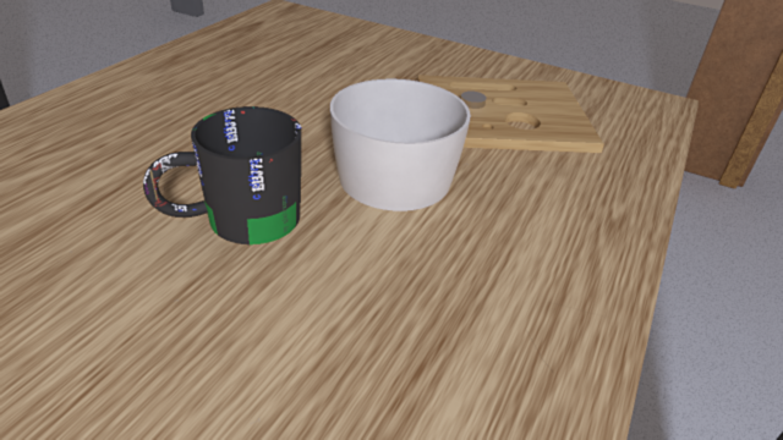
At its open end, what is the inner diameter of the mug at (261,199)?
7.0 centimetres
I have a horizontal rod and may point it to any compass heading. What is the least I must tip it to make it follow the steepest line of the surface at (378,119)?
83°
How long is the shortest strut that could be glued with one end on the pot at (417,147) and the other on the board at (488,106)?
1.5 centimetres
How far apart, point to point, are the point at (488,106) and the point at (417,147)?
20.9 centimetres
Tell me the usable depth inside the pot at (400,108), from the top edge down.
6.4 centimetres
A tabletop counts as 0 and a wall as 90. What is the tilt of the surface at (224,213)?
87°
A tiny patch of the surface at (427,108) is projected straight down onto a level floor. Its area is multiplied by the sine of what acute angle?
5°
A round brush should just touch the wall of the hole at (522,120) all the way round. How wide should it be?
3.6 centimetres
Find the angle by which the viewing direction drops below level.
37°
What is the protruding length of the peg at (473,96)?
0.7 centimetres
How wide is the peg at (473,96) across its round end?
2.7 centimetres
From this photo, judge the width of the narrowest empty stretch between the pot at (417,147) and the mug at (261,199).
3.3 centimetres
